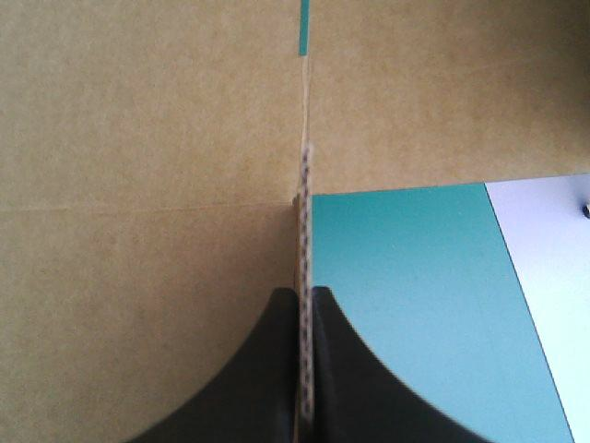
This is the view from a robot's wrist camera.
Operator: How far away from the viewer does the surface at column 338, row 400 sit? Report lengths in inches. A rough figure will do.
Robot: 3
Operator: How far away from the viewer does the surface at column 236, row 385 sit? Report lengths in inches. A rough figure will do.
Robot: 3
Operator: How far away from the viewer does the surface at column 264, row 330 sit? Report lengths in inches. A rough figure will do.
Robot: 4
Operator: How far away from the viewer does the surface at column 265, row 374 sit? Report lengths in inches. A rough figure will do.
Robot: 3
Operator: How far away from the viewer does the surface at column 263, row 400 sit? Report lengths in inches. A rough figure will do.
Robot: 3
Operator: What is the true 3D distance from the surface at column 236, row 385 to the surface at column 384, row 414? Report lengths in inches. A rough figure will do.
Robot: 1
